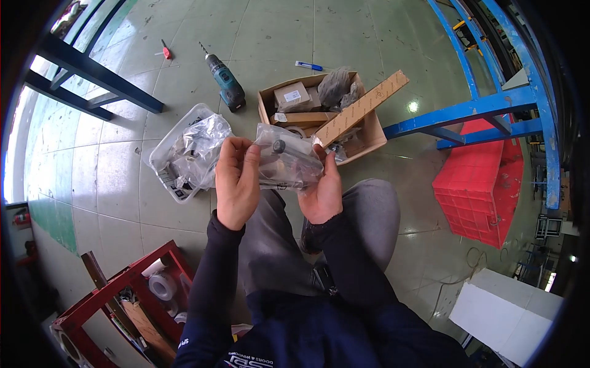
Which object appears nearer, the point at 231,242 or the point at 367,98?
the point at 231,242

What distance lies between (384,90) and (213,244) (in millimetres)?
702

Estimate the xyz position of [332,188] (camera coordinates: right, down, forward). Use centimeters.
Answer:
(6.3, 0.6, 32.0)

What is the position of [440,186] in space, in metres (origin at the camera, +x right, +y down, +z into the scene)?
(0.782, 0.007, 0.813)

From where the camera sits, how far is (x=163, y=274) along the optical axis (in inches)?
24.54

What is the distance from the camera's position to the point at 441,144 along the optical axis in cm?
85.0

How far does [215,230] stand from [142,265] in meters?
0.433

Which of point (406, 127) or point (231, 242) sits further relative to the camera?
point (406, 127)

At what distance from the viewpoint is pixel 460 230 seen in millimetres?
835

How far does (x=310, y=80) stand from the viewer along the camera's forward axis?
1.943 feet

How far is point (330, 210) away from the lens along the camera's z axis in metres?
0.321

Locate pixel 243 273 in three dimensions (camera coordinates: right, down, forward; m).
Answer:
(-0.132, 0.221, 0.425)

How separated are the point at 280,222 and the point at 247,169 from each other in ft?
0.784

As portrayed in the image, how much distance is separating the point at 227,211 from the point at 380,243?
286mm

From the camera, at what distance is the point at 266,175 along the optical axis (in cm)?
31.0

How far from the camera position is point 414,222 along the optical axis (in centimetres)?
91.2

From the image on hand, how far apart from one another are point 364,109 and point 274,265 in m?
0.569

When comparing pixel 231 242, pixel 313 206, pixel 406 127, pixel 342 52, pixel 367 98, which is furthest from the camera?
pixel 342 52

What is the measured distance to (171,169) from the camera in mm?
677

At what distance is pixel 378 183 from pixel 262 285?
34.5 cm

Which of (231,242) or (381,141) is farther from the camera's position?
(381,141)

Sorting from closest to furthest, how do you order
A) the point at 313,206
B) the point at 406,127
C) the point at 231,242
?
the point at 231,242 < the point at 313,206 < the point at 406,127

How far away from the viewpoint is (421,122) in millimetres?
569
